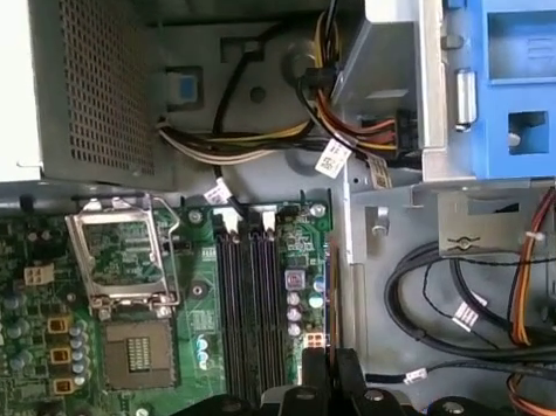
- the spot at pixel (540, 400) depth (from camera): 28.2 cm.
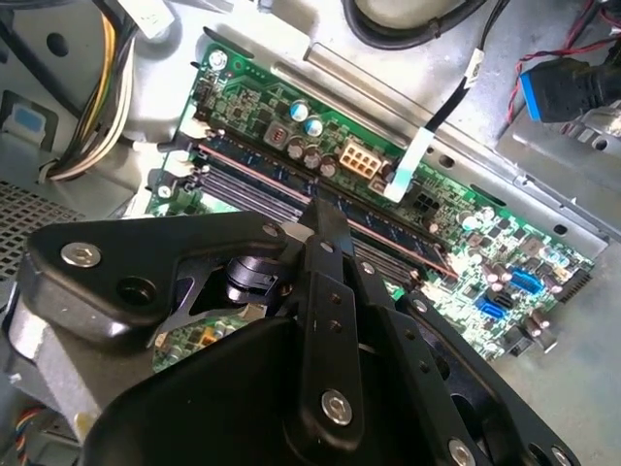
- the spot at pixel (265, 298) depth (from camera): 11.1 cm.
